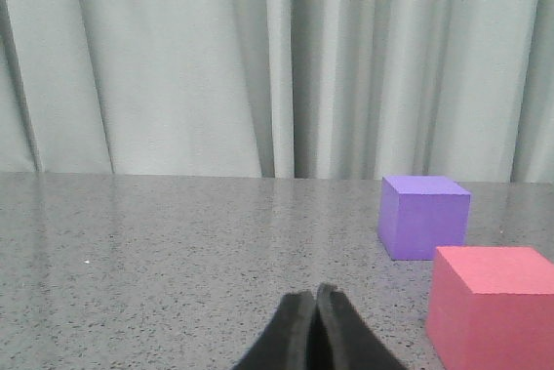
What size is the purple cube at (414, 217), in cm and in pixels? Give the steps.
True size ~ 8.2 cm
Endpoints: (378, 217), (467, 217)
Size in the image = 467 - 378 = 89 px
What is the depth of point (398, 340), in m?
0.296
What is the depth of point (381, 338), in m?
0.297
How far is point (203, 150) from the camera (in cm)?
64.6
